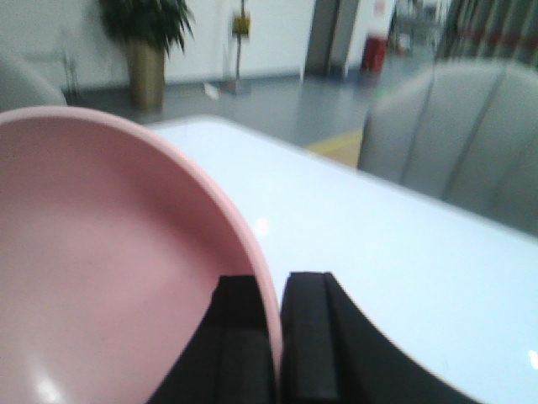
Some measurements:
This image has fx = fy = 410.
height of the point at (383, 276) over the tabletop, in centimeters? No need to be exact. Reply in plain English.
Measured up from the tabletop, the point at (383, 276) is at 0 cm.
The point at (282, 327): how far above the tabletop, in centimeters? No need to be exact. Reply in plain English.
Measured up from the tabletop, the point at (282, 327) is at 21 cm.
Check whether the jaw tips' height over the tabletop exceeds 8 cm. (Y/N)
Y
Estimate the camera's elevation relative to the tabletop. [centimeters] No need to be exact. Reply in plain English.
The lens's height over the tabletop is 28 cm.
